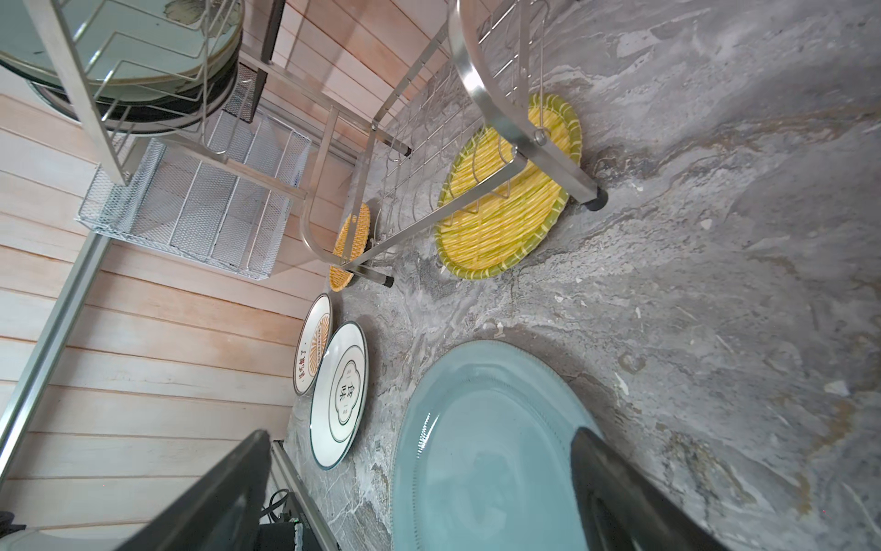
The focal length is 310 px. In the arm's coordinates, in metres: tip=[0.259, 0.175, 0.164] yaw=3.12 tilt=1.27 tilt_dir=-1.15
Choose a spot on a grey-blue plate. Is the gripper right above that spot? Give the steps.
Grey-blue plate: at (482, 483)
Where the gripper would land: (639, 460)
Gap right in the picture: about -0.114 m
Gap up in the picture: about -0.009 m
Picture right, in the arm's axes = (cos(yaw), sin(yaw)) = (cos(3.12), sin(3.12)) = (-1.000, 0.022)
Picture up, in the arm's axes = (-sin(yaw), cos(yaw)) = (-0.022, -1.000)
Move = gap right * picture right + gap up * picture up = -0.114 * (-1.000, 0.022) + (-0.009) * (-0.022, -1.000) = (0.114, 0.006) m
Target = tip + move = (0.259, 0.175) + (0.114, 0.006) = (0.373, 0.181) m
Length of the move = sqrt(0.114^2 + 0.006^2) = 0.114 m
Lined up (within 0.02 m)? 0.114 >= 0.02, so no
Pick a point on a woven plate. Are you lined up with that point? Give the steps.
Woven plate: at (491, 236)
Where the gripper would land: (639, 460)
Gap right in the picture: about -0.063 m
Gap up in the picture: about 0.183 m
Picture right, in the arm's axes = (cos(yaw), sin(yaw)) = (cos(3.12), sin(3.12)) = (-1.000, 0.022)
Picture up, in the arm's axes = (-sin(yaw), cos(yaw)) = (-0.022, -1.000)
Move = gap right * picture right + gap up * picture up = -0.063 * (-1.000, 0.022) + 0.183 * (-0.022, -1.000) = (0.059, -0.184) m
Target = tip + move = (0.259, 0.175) + (0.059, -0.184) = (0.318, -0.009) m
Length of the move = sqrt(0.059^2 + (-0.184)^2) = 0.193 m
Lined up (within 0.02 m)? 0.193 >= 0.02, so no
